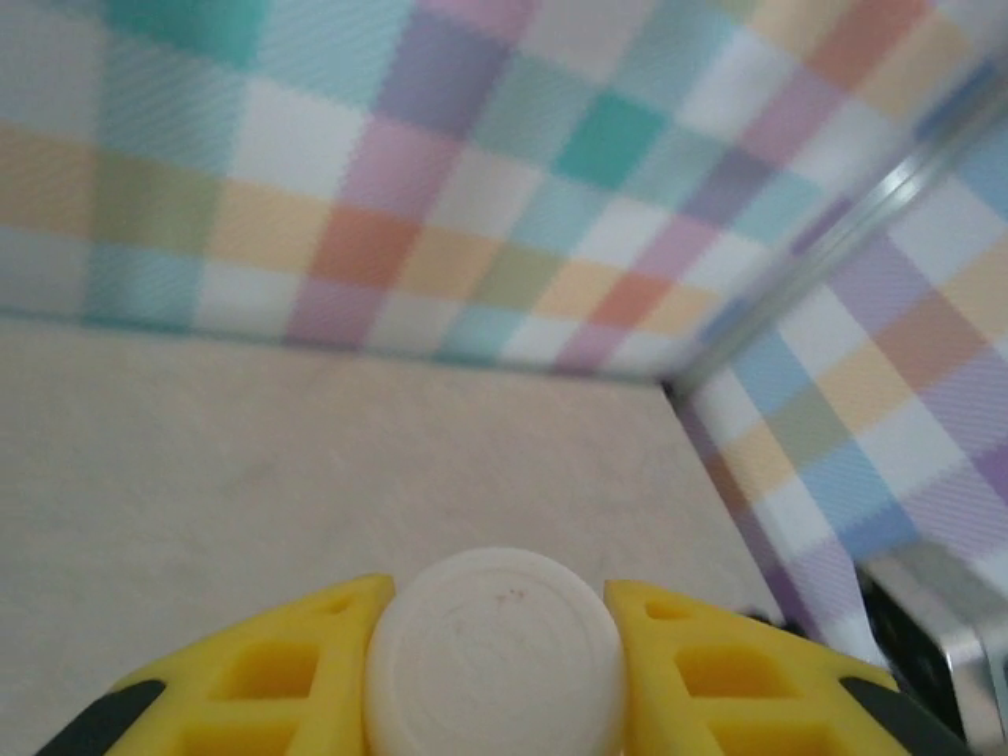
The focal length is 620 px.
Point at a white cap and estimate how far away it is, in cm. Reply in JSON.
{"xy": [495, 657], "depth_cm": 6.7}
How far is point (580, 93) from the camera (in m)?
0.517
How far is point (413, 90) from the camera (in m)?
0.472
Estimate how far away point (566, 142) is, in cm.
55.3
